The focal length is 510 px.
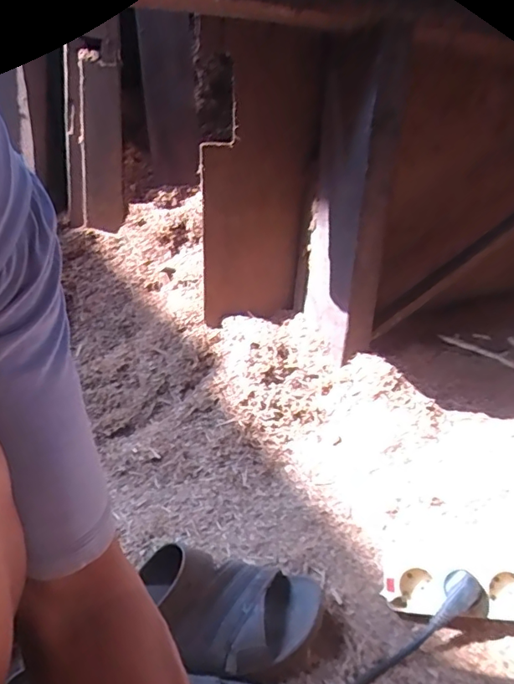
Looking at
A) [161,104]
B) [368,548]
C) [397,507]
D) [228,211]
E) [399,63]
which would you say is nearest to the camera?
[368,548]

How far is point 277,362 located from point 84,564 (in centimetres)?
61.5

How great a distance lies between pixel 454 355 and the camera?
1.020m

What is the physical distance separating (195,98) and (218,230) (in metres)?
0.569

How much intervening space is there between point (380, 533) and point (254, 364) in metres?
0.333

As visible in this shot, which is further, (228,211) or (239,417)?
(228,211)

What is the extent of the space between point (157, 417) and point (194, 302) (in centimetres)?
28.7

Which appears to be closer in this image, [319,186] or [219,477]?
[219,477]

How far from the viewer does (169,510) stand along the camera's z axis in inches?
27.89

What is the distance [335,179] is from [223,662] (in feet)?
2.496

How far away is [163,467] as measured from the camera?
77.1cm

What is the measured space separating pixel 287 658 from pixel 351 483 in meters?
0.273

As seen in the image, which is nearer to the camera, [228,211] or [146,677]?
[146,677]

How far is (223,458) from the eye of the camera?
76.8 cm

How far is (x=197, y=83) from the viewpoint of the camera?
130.2 cm

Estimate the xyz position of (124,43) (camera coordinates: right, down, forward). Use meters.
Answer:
(-0.322, -0.724, 1.246)

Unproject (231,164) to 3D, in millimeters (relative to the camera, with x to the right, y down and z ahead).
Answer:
(-45, -315, 911)

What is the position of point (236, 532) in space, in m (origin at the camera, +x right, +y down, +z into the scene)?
(-0.027, 0.246, 0.665)

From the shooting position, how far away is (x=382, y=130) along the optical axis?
83.4 centimetres

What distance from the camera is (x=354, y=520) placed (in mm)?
675

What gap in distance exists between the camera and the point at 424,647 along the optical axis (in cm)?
52.1

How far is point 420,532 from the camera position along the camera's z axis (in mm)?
654

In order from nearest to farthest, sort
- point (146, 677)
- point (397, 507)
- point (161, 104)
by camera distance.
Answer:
point (146, 677) → point (397, 507) → point (161, 104)
